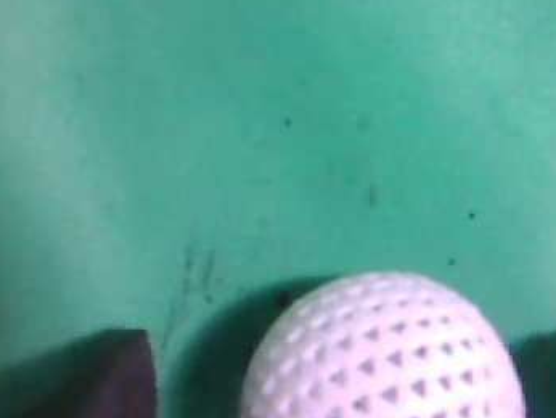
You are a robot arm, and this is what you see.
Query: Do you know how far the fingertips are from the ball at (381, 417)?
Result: 2.0 centimetres
